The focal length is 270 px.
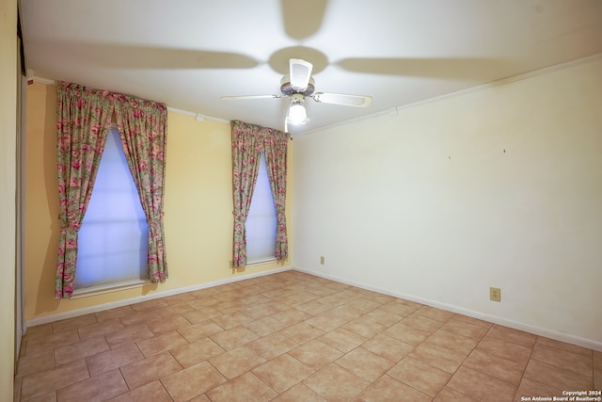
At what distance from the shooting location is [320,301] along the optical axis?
339 centimetres

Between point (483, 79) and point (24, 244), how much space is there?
15.4 ft

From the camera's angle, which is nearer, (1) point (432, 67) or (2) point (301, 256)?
(1) point (432, 67)

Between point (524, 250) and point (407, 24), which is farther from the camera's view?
point (524, 250)

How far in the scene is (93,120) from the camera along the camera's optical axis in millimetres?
2916

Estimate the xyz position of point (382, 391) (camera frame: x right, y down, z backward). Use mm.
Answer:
(545, 1273, -1798)

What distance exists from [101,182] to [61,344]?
1.66 metres

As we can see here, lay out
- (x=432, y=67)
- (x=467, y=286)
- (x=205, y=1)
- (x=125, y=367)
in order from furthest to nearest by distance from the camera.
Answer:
(x=467, y=286)
(x=432, y=67)
(x=125, y=367)
(x=205, y=1)

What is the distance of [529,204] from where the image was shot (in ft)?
8.42

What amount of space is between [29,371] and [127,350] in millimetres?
604

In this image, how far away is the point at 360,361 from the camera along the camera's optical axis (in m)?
2.13

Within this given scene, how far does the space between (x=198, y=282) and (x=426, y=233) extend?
3.15 meters

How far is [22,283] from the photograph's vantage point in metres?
2.39

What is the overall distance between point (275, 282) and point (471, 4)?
3826 mm

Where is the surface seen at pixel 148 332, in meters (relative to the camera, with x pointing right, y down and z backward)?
(-1.46, 1.26, -2.56)

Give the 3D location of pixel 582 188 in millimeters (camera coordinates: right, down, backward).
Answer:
(2436, -106, -2320)

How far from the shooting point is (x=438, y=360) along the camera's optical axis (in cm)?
214

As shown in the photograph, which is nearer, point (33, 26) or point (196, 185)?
point (33, 26)

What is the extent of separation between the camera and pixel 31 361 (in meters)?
2.09

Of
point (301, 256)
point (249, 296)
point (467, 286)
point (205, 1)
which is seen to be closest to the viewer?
point (205, 1)

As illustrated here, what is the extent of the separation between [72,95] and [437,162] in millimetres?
4074

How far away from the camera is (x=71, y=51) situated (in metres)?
2.22

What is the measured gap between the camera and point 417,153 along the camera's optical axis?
3.34m
